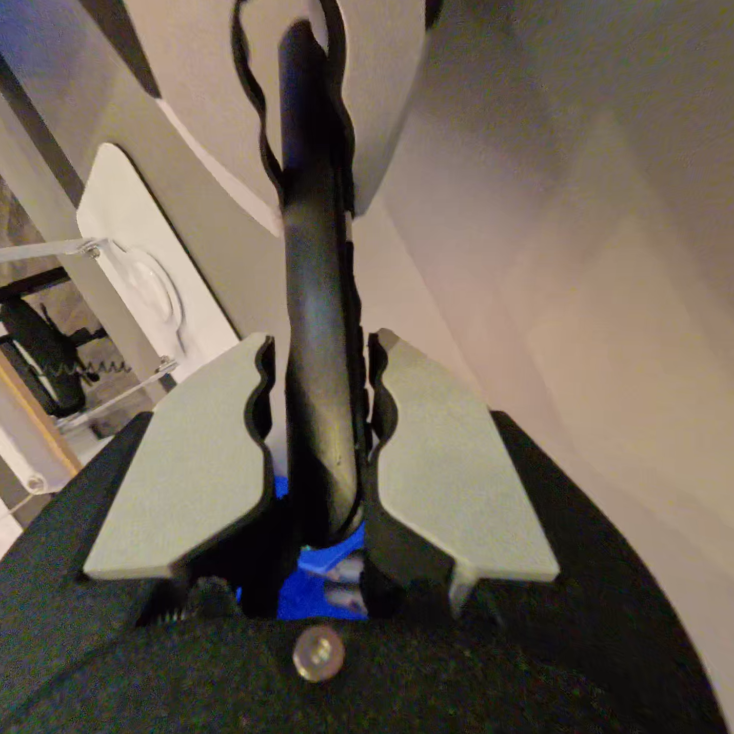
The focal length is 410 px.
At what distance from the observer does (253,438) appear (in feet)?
0.270

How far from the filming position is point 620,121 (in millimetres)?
157

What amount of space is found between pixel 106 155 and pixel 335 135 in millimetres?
304

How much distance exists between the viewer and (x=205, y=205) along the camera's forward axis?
11.56 inches

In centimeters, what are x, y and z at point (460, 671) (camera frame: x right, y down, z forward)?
(1.0, 3.5, 4.9)

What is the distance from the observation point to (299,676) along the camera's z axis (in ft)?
0.153

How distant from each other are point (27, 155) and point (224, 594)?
558 mm

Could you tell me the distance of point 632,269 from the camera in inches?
7.04

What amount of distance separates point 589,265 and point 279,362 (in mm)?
232

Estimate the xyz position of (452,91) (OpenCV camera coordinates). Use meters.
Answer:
(0.032, -0.114, 0.177)

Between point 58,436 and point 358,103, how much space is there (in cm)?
30.2

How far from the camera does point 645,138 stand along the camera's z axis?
0.156m

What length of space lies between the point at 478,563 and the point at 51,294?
12.176 feet

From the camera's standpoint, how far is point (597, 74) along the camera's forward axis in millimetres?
154

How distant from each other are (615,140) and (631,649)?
0.165 m

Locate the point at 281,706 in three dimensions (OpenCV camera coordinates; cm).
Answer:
(-1.0, 3.7, 4.4)

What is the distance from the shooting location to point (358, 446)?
0.101 m

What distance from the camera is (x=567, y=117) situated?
16.4 cm
